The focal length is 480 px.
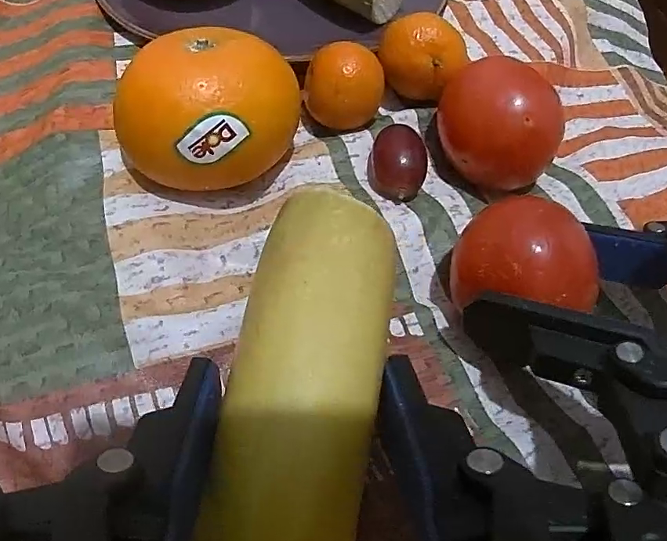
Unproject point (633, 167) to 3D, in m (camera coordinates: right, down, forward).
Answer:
(0.152, -0.049, 0.204)

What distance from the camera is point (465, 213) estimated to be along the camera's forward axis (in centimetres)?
17.1

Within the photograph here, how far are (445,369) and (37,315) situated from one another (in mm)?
123

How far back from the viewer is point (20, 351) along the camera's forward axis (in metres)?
0.117

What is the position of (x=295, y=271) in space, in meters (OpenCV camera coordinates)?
(-0.009, 0.000, 0.112)

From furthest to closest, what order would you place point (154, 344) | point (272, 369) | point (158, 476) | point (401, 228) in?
point (401, 228) > point (154, 344) > point (272, 369) > point (158, 476)

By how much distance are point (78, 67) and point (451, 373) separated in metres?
0.185

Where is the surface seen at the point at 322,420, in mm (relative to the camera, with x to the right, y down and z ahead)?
(-2, 31, 96)

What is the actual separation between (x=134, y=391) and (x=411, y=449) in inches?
2.93

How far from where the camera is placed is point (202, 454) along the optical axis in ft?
0.292

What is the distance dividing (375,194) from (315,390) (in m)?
0.088

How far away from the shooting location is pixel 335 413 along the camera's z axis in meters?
0.098

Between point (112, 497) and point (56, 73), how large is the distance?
0.176 m

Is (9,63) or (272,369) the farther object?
(9,63)

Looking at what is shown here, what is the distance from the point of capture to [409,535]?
0.360 ft

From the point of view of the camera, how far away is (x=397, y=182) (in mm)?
162

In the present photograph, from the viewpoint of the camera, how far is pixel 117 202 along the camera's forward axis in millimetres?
146

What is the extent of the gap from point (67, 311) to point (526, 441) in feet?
0.460

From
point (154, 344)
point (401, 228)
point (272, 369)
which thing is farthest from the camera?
point (401, 228)

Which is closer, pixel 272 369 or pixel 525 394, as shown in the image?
pixel 272 369

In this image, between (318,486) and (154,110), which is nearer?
(318,486)

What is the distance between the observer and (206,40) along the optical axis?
13.6 cm

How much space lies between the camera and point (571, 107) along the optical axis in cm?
23.5
